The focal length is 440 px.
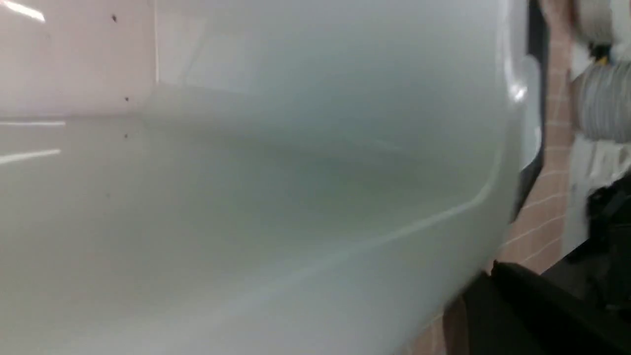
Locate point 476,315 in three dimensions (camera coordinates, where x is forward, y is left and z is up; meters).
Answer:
(0.096, -0.034, -0.028)

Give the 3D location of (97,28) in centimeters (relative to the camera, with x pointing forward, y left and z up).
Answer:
(18.4, 9.0, 6.4)

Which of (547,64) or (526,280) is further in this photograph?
(547,64)

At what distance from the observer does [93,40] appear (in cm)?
18.4

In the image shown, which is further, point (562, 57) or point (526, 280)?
point (562, 57)

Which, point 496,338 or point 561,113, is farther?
point 561,113

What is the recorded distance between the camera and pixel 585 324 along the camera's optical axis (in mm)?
90

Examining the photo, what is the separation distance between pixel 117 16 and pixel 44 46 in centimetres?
3.2

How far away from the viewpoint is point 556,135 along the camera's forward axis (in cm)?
66.0

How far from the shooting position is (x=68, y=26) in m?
0.176

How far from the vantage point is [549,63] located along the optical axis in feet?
1.958

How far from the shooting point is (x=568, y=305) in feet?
0.316

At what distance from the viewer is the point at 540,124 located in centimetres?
53.0

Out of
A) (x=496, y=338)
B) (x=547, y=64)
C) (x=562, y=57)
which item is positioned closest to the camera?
(x=496, y=338)

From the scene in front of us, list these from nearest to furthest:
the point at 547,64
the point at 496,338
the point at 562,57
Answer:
the point at 496,338
the point at 547,64
the point at 562,57

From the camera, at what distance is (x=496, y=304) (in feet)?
0.317

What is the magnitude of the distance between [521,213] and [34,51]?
1.882ft

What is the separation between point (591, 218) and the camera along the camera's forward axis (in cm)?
88.9

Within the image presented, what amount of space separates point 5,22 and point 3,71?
1.8cm

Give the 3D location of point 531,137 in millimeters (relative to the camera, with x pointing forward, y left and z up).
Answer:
(518, -248, 53)

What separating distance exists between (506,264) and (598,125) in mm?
687

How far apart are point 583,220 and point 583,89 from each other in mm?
289

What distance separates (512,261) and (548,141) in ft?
0.599
